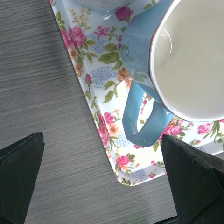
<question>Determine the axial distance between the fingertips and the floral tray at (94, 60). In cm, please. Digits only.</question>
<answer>10</answer>
